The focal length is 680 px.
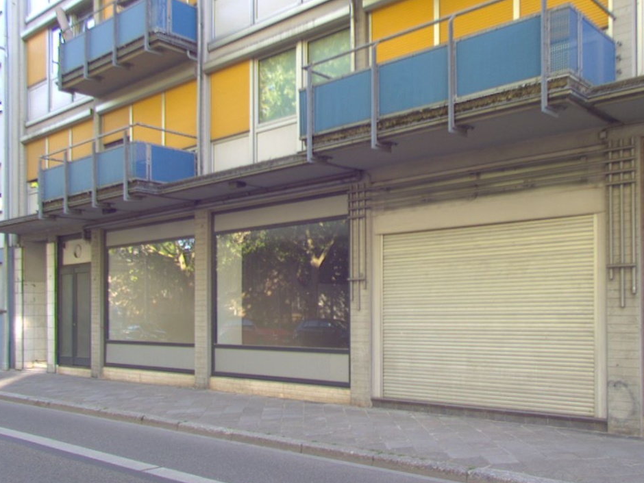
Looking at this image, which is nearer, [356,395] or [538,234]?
[538,234]

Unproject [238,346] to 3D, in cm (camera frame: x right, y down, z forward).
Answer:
(-164, 203, 1347)

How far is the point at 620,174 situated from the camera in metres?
7.98

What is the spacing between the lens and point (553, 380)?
27.6ft

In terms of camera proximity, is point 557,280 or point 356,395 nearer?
point 557,280

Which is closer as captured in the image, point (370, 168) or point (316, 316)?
point (370, 168)

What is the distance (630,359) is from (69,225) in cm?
1320

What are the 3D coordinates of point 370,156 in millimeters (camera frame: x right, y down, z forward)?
(688, -1139, 9686)

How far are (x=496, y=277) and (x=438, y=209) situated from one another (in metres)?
1.30

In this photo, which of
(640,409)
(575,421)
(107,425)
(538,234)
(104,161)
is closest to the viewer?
(640,409)

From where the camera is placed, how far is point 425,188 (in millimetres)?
9719

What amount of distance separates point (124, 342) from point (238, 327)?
4060 millimetres

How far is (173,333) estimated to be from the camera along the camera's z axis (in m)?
17.2

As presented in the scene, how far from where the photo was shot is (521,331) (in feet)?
28.7

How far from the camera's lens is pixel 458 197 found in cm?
952

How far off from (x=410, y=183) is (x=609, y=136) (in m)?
2.84

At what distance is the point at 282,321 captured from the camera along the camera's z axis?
65.5ft

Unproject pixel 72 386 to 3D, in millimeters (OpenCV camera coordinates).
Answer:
(-5388, 3063, 14712)

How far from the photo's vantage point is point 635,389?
7559 millimetres

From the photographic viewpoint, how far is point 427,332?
31.9 feet

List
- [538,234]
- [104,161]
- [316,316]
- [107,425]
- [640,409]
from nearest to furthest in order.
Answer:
[640,409], [538,234], [107,425], [104,161], [316,316]

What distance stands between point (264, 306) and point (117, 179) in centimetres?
756

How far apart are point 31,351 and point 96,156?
5.94 meters
